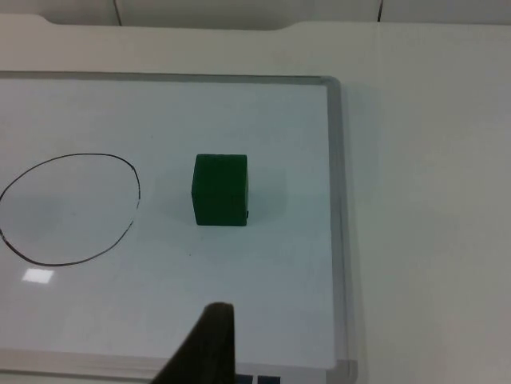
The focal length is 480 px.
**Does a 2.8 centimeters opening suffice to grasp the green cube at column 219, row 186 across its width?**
no

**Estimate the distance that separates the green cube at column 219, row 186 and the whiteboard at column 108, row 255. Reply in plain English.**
Around 12.5 centimeters, point to point.

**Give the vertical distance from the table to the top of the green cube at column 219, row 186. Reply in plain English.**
It reaches 5.6 centimeters.

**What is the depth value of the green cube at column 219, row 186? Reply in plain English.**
The green cube at column 219, row 186 sits about 43.1 centimeters away.

